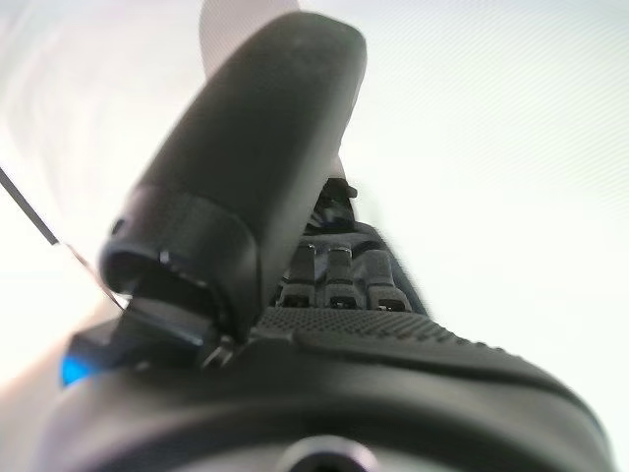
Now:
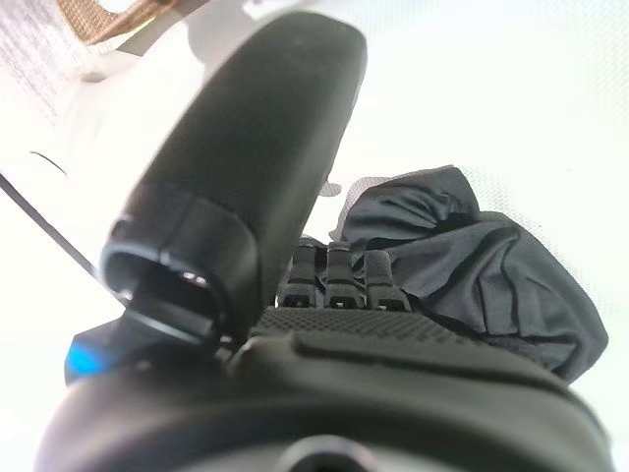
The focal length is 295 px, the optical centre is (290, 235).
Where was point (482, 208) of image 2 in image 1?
[357, 218]
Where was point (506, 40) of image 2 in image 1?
[406, 72]
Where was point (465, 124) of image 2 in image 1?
[356, 139]
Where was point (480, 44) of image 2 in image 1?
[385, 67]
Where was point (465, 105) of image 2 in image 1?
[360, 122]
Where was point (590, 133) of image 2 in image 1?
[443, 179]
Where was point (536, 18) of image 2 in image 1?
[433, 59]
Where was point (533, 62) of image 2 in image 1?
[420, 101]
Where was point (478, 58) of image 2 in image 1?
[381, 80]
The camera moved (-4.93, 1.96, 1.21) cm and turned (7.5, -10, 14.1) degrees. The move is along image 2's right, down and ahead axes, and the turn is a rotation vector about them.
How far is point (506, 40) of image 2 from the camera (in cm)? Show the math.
In image 1: (406, 72)
Lens distortion: small
With the camera's turn undone = (406, 72) rotated by (-7.5, 10, -14.1) degrees = (419, 80)
Shift in x = 419 - 506 = -87 px
Pixels from centre = 419 - 290 = 129 px
Depth = (focal length * move right - pixels from centre * move ahead) / shift = (295 * (-4.93) - 129 * 1.21) / (-87) = (-1454.35 - 156.09) / (-87) = -1610.44 / (-87) = 18.5 cm
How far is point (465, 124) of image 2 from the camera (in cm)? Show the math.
In image 1: (356, 139)
Lens distortion: small
With the camera's turn undone = (356, 139) rotated by (-7.5, 10, -14.1) degrees = (387, 157)
Shift in x = 387 - 465 = -78 px
Pixels from centre = 387 - 290 = 97 px
Depth = (focal length * move right - pixels from centre * move ahead) / shift = (295 * (-4.93) - 97 * 1.21) / (-78) = (-1454.35 - 117.37) / (-78) = -1571.72 / (-78) = 20.2 cm
